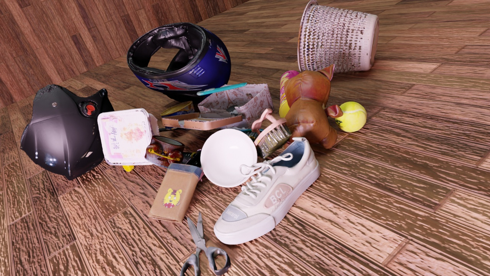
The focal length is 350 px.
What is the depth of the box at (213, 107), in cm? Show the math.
Opposite edges: (162, 125), (271, 97)
True size ≈ 29.6 cm
Size in the image = sqrt((271 - 162)^2 + (125 - 97)^2) = 113 px
Distance from the camera = focal length * true size / size in the image = 350 * 29.6 / 113 = 91.7 cm
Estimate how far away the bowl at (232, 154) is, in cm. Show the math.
Opposite edges: (228, 128), (228, 187)
True size ≈ 12.3 cm
Size in the image = 187 - 128 = 59 px
Distance from the camera = focal length * true size / size in the image = 350 * 12.3 / 59 = 73.0 cm
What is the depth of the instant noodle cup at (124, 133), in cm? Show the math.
Opposite edges: (99, 134), (158, 134)
True size ≈ 14.9 cm
Size in the image = 158 - 99 = 59 px
Distance from the camera = focal length * true size / size in the image = 350 * 14.9 / 59 = 88.4 cm
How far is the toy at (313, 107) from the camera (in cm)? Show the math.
Opposite edges: (330, 64), (330, 148)
True size ≈ 18.2 cm
Size in the image = 148 - 64 = 84 px
Distance from the camera = focal length * true size / size in the image = 350 * 18.2 / 84 = 75.8 cm
